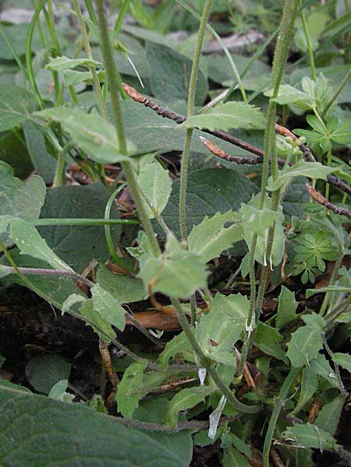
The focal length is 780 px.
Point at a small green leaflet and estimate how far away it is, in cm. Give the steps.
Pixel: (89, 133)
Edge pixels: (46, 109), (130, 159)
Size in pixels = √((130 − 46)² + (159 − 109)²) = 98 px
Actual size ≈ 2.8 cm
Depth = focal length × actual size / size in pixels = 780 × 2.8 / 98 = 22.3 cm
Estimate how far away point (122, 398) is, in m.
0.300
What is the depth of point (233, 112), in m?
0.270
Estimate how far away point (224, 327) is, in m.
0.296
